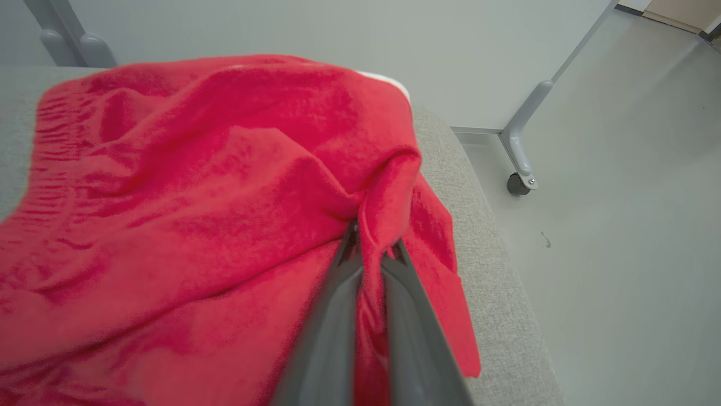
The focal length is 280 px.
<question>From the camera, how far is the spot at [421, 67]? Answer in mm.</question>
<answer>~597 mm</answer>
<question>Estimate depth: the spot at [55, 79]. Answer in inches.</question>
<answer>~8.9 in</answer>
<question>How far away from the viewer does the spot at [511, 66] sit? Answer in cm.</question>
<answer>~63.3 cm</answer>
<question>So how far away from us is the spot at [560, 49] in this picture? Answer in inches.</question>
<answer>~24.3 in</answer>
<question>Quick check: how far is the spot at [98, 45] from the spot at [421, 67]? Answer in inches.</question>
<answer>~23.9 in</answer>
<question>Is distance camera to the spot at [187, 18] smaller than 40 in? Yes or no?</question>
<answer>yes</answer>
